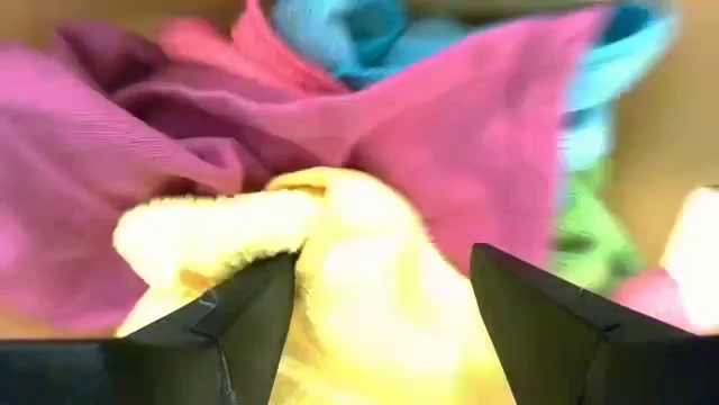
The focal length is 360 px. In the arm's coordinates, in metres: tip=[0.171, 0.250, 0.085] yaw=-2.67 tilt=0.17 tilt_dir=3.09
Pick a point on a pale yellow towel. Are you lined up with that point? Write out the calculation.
Pale yellow towel: pixel (327, 214)
Where the gripper would land: (394, 265)
Error right in the image: about -0.019 m
Error up in the image: about 0.018 m
Image right, in the arm's axes = (cos(yaw), sin(yaw)) = (cos(-2.67), sin(-2.67)) = (-0.891, -0.454)
Image up, in the arm's axes = (-sin(yaw), cos(yaw)) = (0.454, -0.891)
Move = error right * image right + error up * image up = -0.019 * (-0.891, -0.454) + 0.018 * (0.454, -0.891) = (0.025, -0.007) m
Goal = tip + move = (0.171, 0.250) + (0.025, -0.007) = (0.196, 0.243) m
Length of the move = sqrt(0.025^2 + (-0.007)^2) = 0.026 m
Lined up (within 0.02 m)? 0.026 >= 0.02, so no
